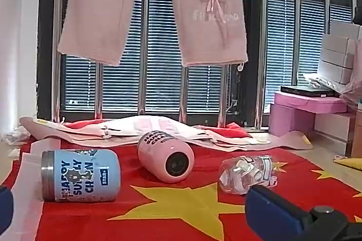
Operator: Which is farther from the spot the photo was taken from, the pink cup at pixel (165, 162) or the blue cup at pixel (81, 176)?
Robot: the pink cup
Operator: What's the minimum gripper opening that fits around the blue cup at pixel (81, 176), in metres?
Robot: 0.074 metres
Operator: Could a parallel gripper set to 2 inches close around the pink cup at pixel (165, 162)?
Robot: nope
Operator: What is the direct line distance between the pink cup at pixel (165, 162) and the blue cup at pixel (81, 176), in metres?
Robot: 0.167 metres
